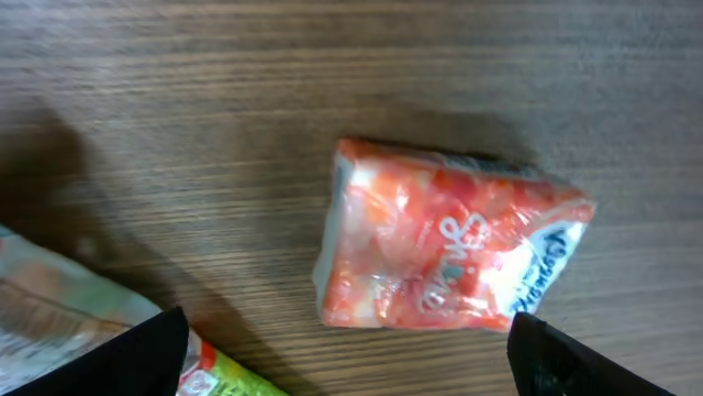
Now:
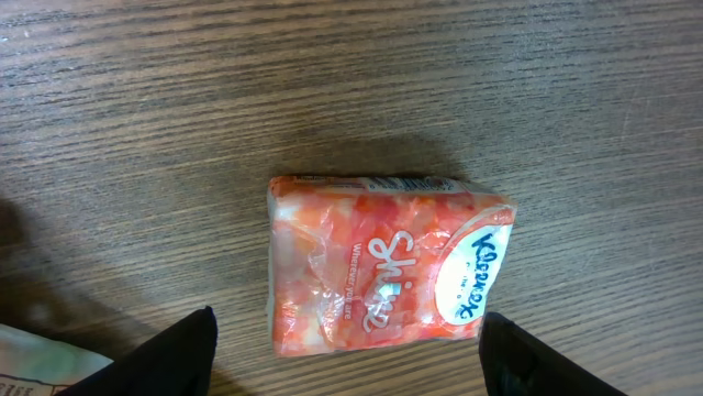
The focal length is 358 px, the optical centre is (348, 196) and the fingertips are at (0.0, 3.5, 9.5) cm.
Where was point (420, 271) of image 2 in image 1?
[486, 257]
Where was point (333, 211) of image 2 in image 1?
[410, 183]
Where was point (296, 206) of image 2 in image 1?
[373, 171]
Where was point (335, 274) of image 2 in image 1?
[400, 249]
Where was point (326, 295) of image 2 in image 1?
[387, 269]
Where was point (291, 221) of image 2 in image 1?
[366, 187]
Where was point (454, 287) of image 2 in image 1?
[515, 279]
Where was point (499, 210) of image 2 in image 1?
[578, 205]
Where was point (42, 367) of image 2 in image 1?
[89, 300]
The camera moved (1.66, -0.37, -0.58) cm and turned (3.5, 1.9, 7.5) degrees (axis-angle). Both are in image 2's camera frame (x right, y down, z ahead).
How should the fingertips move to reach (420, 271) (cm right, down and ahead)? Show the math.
Match in image 1: (486, 257)
Lens distortion: small
With the camera's turn undone = (486, 257) rotated by (-3.5, -1.9, -7.5) degrees = (482, 261)
Shift in x = 482 - 420 = 62 px
Pixels from centre = 482 - 348 = 134 px
Depth = (focal length * move right - pixels from centre * move ahead) / shift = (358 * 1.66 - 134 * (-0.58)) / 62 = (594.28 - (-77.72)) / 62 = 672 / 62 = 10.8 cm
Right of the camera = (x - centre x) * depth / focal length = (420 - 348) * 10.8 / 358 = 2.2 cm
Down from the camera = (y - centre y) * depth / focal length = (271 - 196) * 10.8 / 358 = 2.3 cm
Offset = (right, down, depth) - fingertips = (2.2, 2.3, 10.8) - (0.0, 3.5, 9.5) = (2.2, -1.2, 1.3) cm
Is that point where the fingertips would close? no
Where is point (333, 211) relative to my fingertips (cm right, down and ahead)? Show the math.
Match in image 1: (410, 183)
Lens distortion: small
With the camera's turn undone = (410, 183) rotated by (-3.5, -1.9, -7.5) degrees = (397, 198)
Shift in x = 397 - 333 = 64 px
Pixels from centre = 397 - 348 = 49 px
Depth = (focal length * move right - pixels from centre * move ahead) / shift = (358 * 1.66 - 49 * (-0.58)) / 64 = (594.28 - (-28.42)) / 64 = 622.7 / 64 = 9.7 cm
Right of the camera = (x - centre x) * depth / focal length = (333 - 348) * 9.7 / 358 = -0.4 cm
Down from the camera = (y - centre y) * depth / focal length = (211 - 196) * 9.7 / 358 = 0.4 cm
Offset = (right, down, depth) - fingertips = (-0.4, 0.4, 9.7) - (0.0, 3.5, 9.5) = (-0.4, -3.1, 0.2) cm
Is that point where the fingertips would close? no
